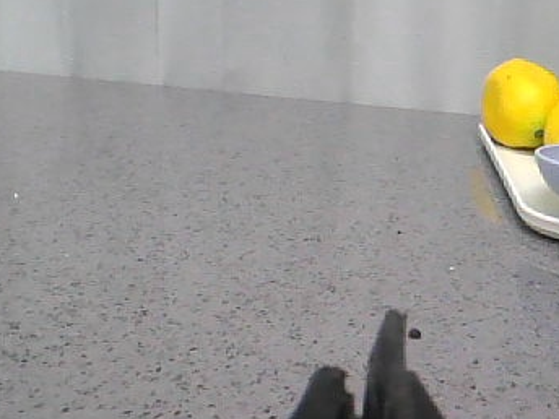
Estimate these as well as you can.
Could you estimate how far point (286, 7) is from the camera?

76.6 centimeters

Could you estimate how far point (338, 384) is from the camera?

11.4 centimeters

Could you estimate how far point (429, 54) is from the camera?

76.5 centimeters

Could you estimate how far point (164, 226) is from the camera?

44.9 centimeters

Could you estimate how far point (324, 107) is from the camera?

76.9 centimeters

